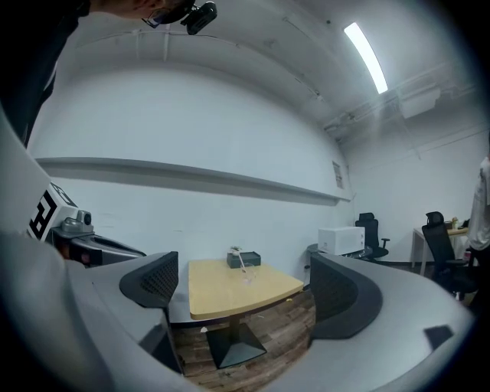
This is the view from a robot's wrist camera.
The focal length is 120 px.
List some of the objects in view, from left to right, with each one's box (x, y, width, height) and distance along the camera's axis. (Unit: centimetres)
dark green box: [227, 252, 34, 17]; 83.6 cm
clear plastic cup: [240, 263, 16, 22]; 75.9 cm
white microwave: [318, 227, 47, 28]; 85.9 cm

